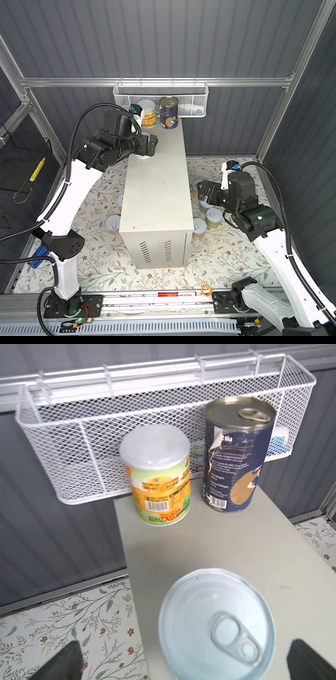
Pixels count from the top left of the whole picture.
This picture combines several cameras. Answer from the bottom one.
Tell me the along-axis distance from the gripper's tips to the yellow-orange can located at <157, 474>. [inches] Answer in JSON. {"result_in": 6.1}
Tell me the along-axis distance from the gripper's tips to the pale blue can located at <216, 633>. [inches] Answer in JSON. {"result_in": 1.3}
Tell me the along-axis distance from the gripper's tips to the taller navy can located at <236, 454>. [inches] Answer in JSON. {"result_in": 6.7}
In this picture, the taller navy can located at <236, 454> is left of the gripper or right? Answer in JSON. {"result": "right"}
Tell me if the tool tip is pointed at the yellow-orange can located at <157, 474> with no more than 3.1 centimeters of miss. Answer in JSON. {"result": false}
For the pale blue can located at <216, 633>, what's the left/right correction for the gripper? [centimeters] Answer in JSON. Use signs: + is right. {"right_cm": 2.2}
